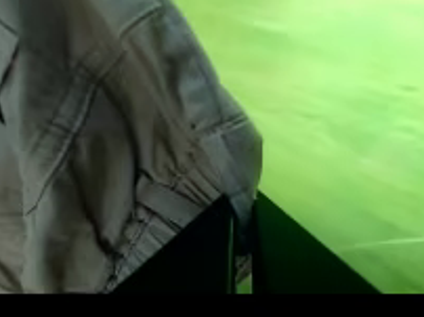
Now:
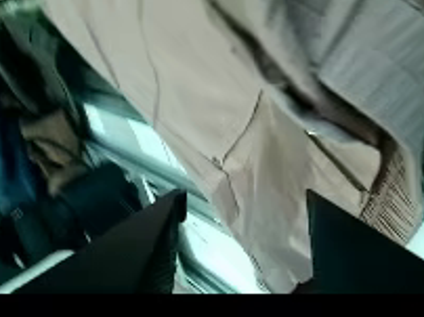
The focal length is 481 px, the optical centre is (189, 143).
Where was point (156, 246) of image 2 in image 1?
on the gripper
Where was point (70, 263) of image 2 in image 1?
on the gripper
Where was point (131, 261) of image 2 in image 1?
on the gripper
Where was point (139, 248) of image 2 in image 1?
on the gripper
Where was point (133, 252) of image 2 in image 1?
on the gripper
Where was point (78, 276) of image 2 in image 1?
on the gripper
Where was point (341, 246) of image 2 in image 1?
on the gripper
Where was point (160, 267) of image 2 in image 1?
on the gripper
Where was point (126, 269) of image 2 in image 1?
on the gripper
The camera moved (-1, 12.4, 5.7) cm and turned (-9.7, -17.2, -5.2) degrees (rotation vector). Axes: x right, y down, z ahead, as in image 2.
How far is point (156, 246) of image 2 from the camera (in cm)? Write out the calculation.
In image 1: it moves with the camera, so can't triangulate
Estimated depth ≈ 13.0 cm
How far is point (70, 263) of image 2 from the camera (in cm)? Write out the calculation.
In image 1: it moves with the camera, so can't triangulate
Estimated depth ≈ 11.2 cm
